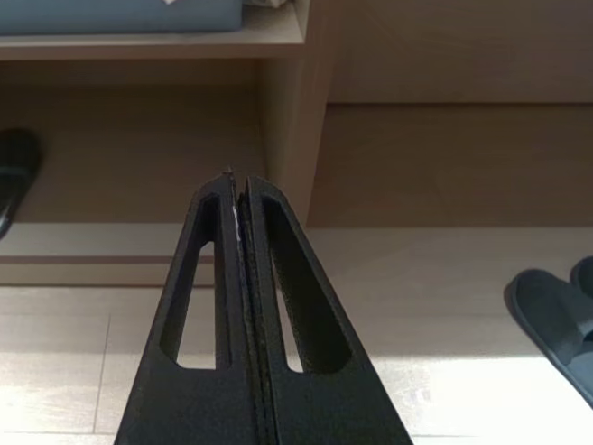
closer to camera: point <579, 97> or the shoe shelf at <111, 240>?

The shoe shelf at <111, 240>, it seems.

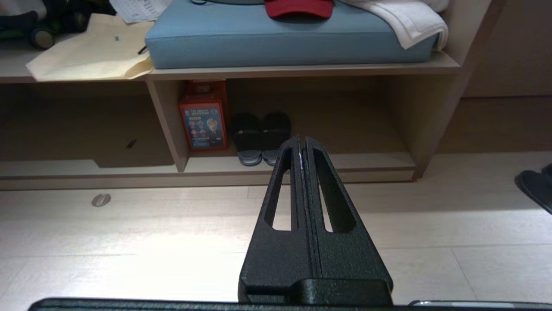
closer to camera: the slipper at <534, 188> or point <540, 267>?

Point <540, 267>, it seems.

